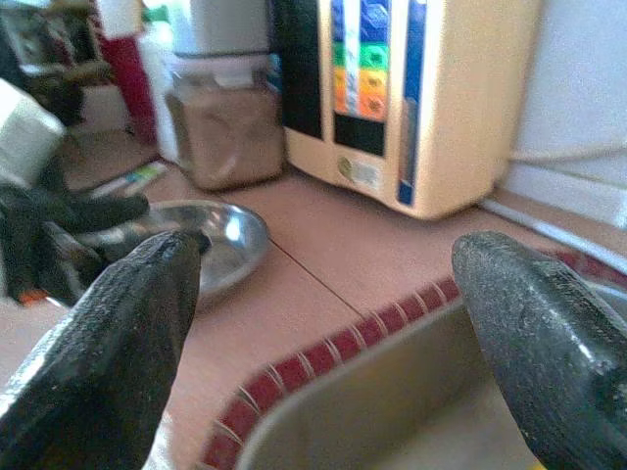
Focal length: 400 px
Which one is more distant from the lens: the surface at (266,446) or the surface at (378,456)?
surface at (378,456)
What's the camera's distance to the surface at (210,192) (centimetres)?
47.0
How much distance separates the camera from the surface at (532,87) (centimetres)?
38.5
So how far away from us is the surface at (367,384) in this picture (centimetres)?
25.8
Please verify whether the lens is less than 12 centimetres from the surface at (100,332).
yes
